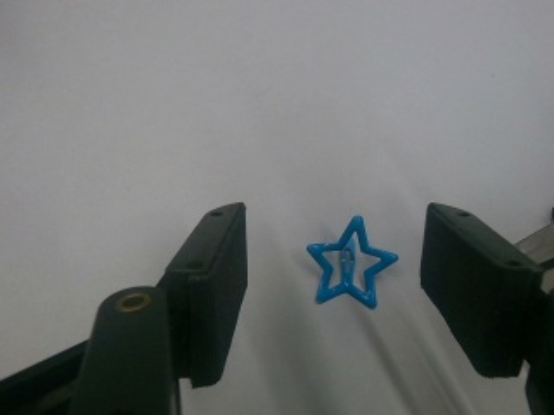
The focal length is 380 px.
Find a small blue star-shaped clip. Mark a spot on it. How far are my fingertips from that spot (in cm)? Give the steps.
Where the fingertips would meet: pixel (325, 236), depth ~ 11.2 cm
Small blue star-shaped clip: pixel (343, 246), depth ~ 12.9 cm
Ahead = object depth - fingertip depth = 12.9 - 11.2 = 1.7 cm
Right of the fingertips ~ 0.8 cm
Down from the fingertips ~ 0.5 cm
Straight-line distance = sqrt(ahead**2 + right**2 + down**2) = sqrt(1.7**2 + 0.8**2 + 0.5**2) = 1.9 cm
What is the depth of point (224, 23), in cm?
17.6
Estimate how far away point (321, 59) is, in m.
0.17
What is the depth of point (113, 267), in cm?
12.3
